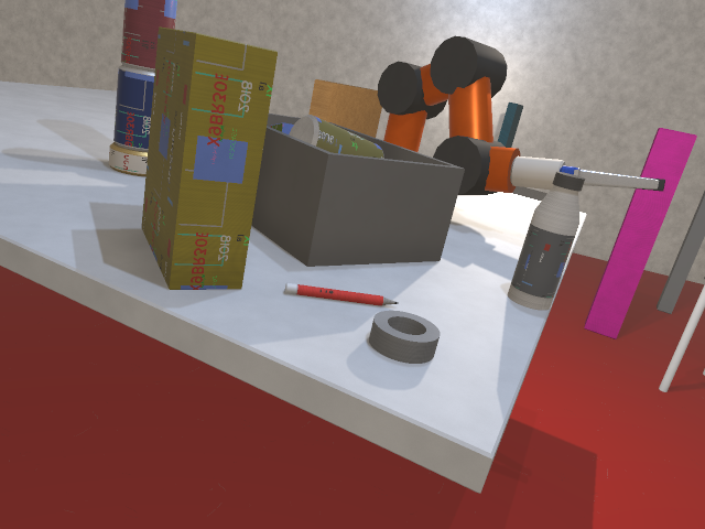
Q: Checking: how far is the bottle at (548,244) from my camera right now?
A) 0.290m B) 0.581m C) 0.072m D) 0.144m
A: B
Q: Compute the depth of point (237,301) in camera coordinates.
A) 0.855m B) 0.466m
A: B
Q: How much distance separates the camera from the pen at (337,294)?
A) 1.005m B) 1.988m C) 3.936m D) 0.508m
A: D
